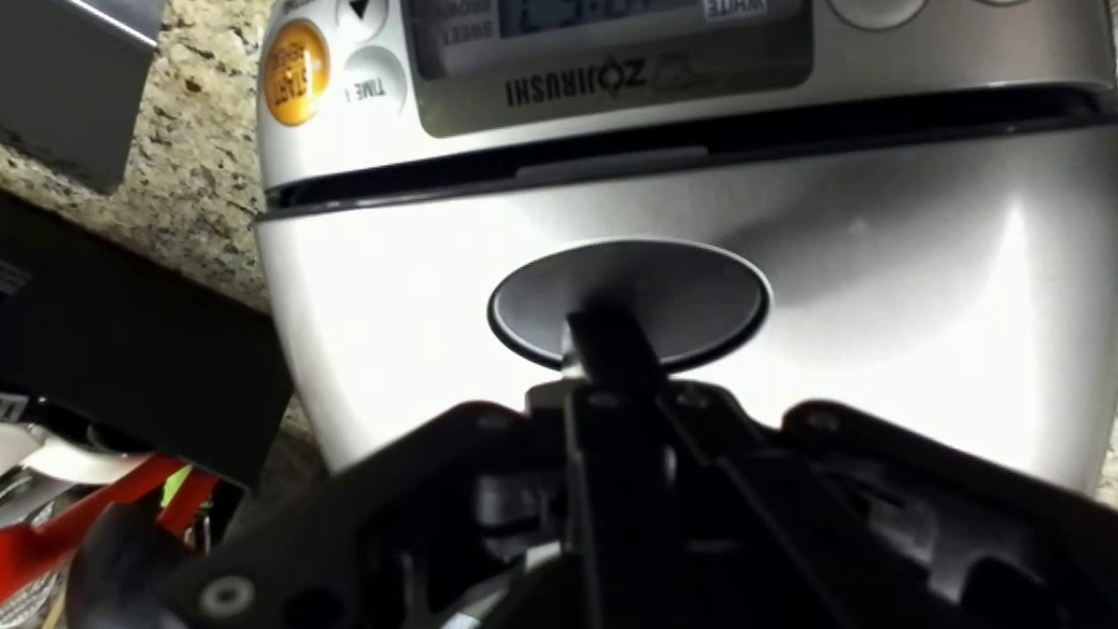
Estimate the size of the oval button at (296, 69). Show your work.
True span ≈ 2.5 cm
Opposite edges: (296, 21), (296, 124)
Span in the image = 124 - 21 = 103 px
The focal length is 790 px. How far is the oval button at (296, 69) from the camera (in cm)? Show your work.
Distance = focal length * true span / span in the image = 790 * 2.5 / 103 = 19.2 cm
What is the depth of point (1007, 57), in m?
0.153
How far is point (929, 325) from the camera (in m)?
0.166
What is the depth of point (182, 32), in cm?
38.6
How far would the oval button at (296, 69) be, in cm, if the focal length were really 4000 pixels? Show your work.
Distance = focal length * true span / span in the image = 4000 * 2.5 / 103 = 97.1 cm
